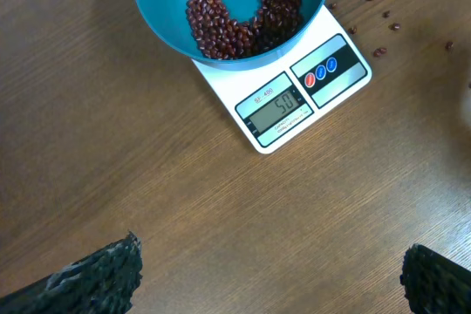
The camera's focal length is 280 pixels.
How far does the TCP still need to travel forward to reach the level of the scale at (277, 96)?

23.3 cm

